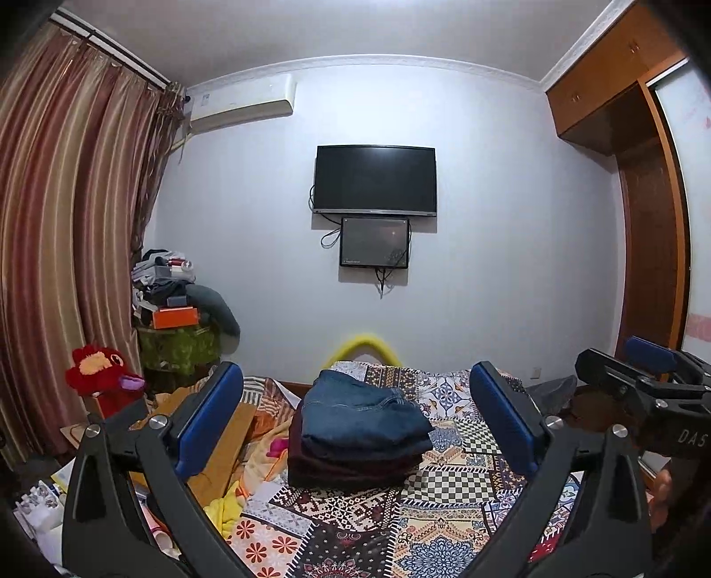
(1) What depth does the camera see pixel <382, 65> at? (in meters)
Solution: 1.494 meters
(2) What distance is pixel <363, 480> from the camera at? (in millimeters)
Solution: 431 millimeters
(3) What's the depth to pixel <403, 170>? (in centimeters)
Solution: 150.3 centimeters
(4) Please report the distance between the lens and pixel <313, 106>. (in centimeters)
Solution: 156.4 centimeters
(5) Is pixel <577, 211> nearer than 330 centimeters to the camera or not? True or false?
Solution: True
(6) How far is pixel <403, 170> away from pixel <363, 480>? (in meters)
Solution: 1.532 meters
